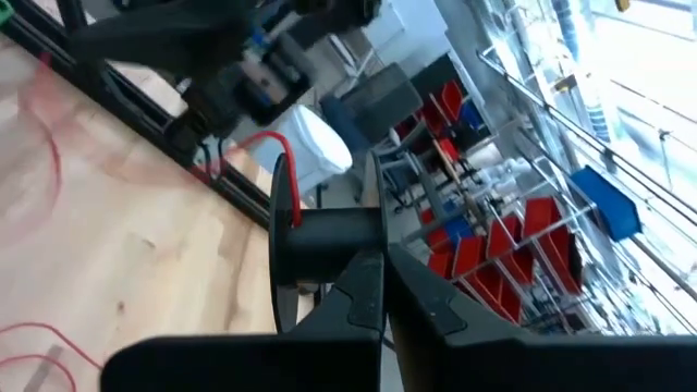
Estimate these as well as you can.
Checking the spot at pixel [644, 182] against the spot at pixel [168, 291], the farther from the camera turns out to be the spot at pixel [644, 182].
Comparing how far the spot at pixel [216, 211] and the spot at pixel [474, 326] are from the camera, the nearer is the spot at pixel [474, 326].
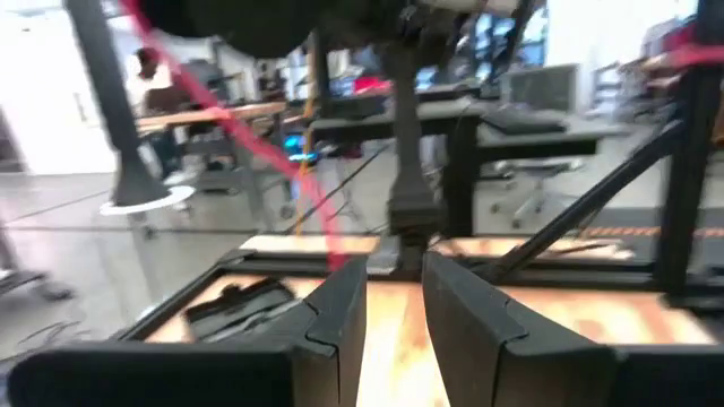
Checking the spot at pixel [568, 103] against the spot at pixel [188, 139], the farther from the camera turns out to be the spot at pixel [188, 139].
Comparing how far the spot at pixel [472, 107] and the spot at pixel [23, 266] are from the camera, the nearer is the spot at pixel [472, 107].
